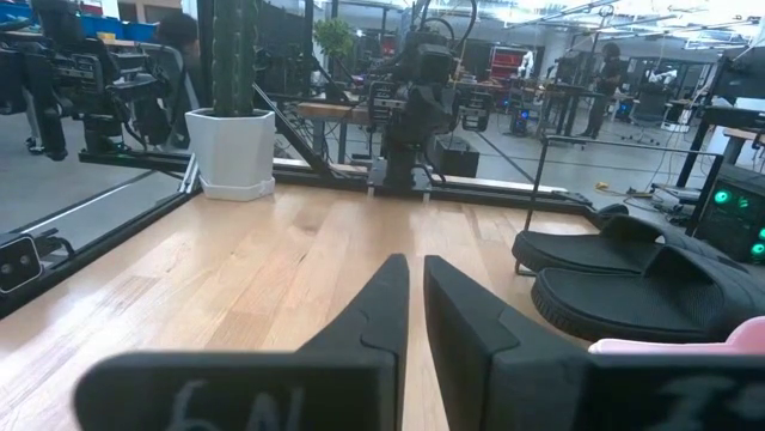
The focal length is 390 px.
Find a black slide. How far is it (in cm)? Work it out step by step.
Pixel: (614, 252)
Edges: (513, 244), (708, 244)
Span in the image = 708 - 513 = 195 px
Actual span ≈ 20.2 cm
Depth = focal length * actual span / span in the image = 390 * 20.2 / 195 = 40.4 cm
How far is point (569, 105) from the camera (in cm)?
448.6
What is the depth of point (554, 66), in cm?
444.3
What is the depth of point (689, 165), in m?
3.66
